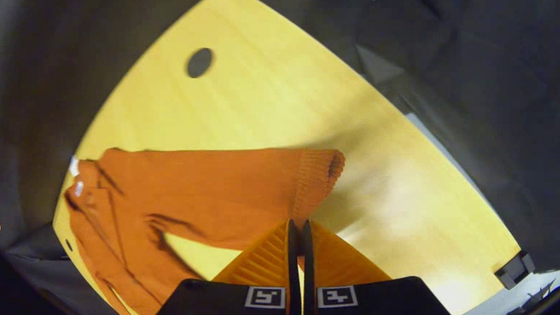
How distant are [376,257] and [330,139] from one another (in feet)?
0.52

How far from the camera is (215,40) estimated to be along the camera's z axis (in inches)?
11.82

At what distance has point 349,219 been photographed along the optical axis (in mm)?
232

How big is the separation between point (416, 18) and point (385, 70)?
29.9 centimetres

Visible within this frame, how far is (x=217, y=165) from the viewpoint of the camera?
0.924ft

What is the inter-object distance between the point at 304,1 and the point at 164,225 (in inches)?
22.06

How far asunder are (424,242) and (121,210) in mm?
445

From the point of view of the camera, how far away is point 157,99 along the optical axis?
33.7cm

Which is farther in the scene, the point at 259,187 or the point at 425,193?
the point at 259,187

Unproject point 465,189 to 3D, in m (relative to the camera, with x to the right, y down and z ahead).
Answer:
(0.191, 0.047, 0.186)

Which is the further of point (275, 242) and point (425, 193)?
point (425, 193)

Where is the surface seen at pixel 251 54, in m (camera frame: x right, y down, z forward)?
(-0.040, -0.150, 0.276)

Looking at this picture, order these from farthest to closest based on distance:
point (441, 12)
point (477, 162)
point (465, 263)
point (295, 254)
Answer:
point (477, 162), point (441, 12), point (465, 263), point (295, 254)

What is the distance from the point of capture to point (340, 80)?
234 millimetres

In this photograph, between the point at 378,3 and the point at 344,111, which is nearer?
the point at 344,111

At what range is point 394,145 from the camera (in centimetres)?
21.6

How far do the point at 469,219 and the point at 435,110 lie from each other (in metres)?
0.58

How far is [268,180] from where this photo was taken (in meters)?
0.26

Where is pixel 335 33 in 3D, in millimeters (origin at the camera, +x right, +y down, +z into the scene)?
(158, -408, 579)

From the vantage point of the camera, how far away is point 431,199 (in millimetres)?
201

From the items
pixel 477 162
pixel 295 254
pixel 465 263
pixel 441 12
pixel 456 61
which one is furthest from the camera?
pixel 477 162

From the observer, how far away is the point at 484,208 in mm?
176

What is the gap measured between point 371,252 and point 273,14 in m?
0.36
